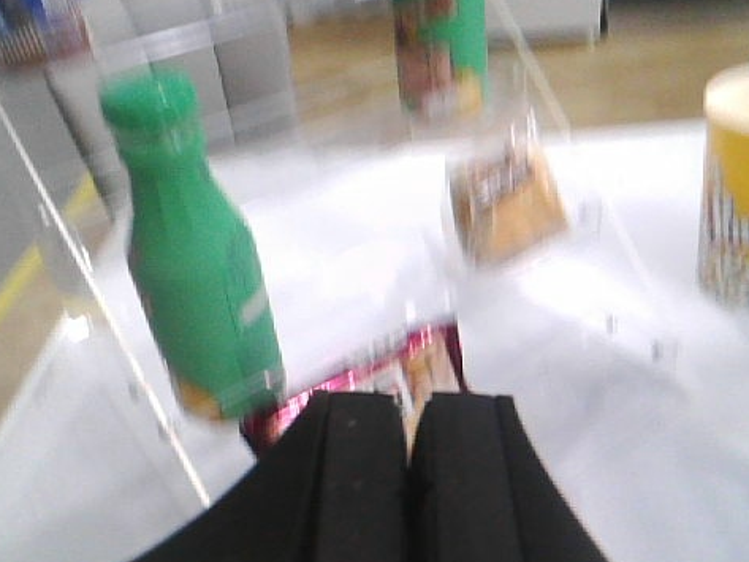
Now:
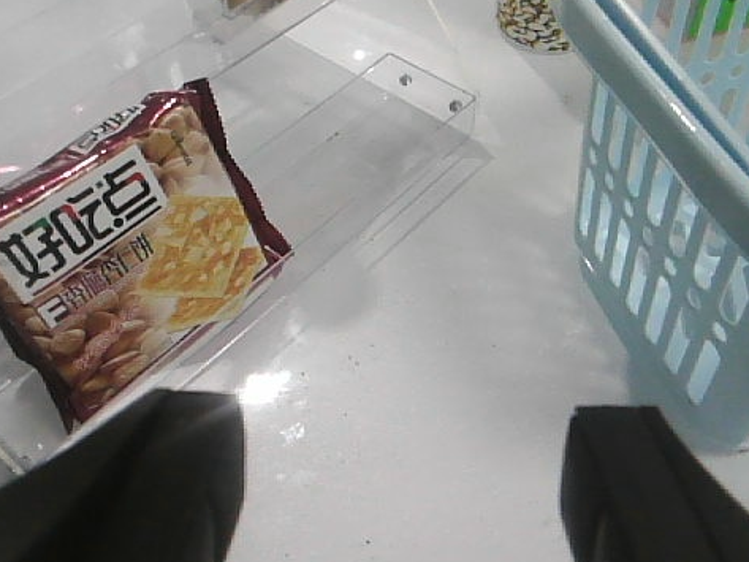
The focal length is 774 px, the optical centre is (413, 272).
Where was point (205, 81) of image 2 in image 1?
[454, 322]
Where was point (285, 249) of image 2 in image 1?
hidden
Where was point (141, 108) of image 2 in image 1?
[404, 338]
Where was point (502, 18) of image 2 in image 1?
[704, 273]
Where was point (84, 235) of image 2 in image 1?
hidden
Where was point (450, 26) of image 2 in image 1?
[653, 278]
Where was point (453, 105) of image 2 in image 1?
[655, 349]
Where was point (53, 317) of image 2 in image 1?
hidden
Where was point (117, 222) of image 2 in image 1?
hidden
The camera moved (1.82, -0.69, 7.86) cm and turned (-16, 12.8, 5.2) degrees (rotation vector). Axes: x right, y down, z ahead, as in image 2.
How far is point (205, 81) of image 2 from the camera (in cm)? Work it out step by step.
Same point in image 1: (454, 322)
Lens distortion: small
Without the rotation = (454, 322) rotated by (16, -12.8, -5.2) degrees = (272, 106)
Shift in x = 272 - 205 = 67 px
Pixels from centre = 272 - 413 = -141 px
Depth = (focal length · move right - pixels from centre · move ahead) / shift = (774 · 1.82 - (-141) · 7.86) / 67 = (1408.68 - (-1108.26)) / 67 = 2516.94 / 67 = 37.6 cm
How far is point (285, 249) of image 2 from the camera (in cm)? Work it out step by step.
Same point in image 1: hidden, so can't triangulate
Depth ≈ 45.6 cm
